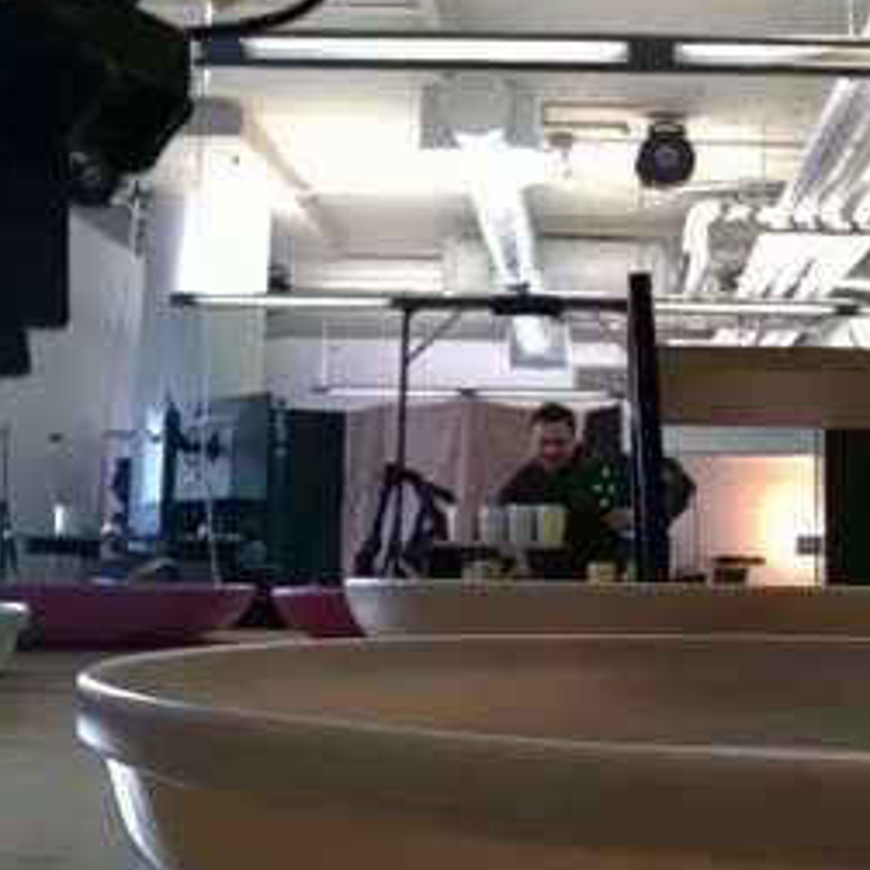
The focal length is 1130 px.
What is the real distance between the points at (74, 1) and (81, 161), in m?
0.071
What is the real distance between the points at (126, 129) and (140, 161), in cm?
1.4
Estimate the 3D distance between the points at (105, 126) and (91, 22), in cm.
4.0
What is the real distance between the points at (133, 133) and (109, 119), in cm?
1.0
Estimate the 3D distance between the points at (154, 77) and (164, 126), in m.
0.023
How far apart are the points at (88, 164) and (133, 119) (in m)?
0.037
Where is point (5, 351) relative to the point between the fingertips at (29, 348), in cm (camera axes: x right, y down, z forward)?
-1.1, 0.0, 0.8
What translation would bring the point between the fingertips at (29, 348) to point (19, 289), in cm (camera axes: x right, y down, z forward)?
0.5, -1.5, -1.5
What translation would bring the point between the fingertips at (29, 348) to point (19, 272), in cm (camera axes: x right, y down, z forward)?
0.4, -2.0, -1.5
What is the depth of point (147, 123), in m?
0.398
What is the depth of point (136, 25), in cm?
38.0
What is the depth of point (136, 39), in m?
0.377
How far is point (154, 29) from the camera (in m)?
0.384
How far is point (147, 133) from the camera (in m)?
0.402
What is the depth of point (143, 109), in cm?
39.2
